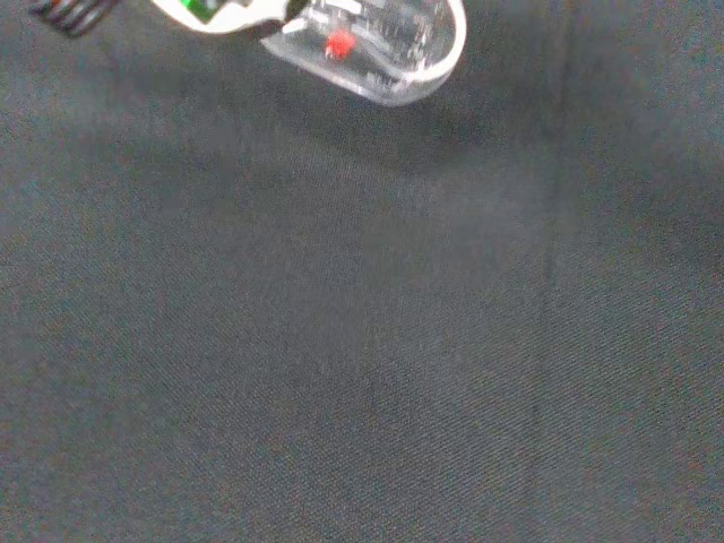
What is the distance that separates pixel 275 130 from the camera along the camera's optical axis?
185 millimetres

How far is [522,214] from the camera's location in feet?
0.605

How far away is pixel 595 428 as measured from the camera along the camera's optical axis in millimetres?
168

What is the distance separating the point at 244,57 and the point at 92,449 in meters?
0.109

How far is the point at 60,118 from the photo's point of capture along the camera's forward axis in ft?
0.593

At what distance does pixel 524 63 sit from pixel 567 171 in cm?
3.5

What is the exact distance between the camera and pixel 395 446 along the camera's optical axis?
16.2 centimetres

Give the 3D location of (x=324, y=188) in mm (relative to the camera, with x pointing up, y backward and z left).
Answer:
(22, -181, 11)

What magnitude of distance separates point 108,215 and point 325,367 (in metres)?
0.066

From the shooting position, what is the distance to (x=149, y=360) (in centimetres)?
16.3

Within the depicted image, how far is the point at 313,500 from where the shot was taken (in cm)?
15.7

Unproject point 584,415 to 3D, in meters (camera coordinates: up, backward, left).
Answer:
(-0.035, -0.169, -0.053)

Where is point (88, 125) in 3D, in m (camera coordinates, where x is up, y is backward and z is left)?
(0.038, -0.181, 0.072)

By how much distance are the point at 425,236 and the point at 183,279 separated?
0.204 feet

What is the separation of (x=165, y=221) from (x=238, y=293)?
2.6cm

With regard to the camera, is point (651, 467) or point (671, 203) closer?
point (651, 467)

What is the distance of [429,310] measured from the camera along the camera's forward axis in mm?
173

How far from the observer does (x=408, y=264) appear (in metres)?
0.177

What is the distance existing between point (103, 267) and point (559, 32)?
143 millimetres

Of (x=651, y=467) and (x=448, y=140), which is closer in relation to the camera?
(x=651, y=467)
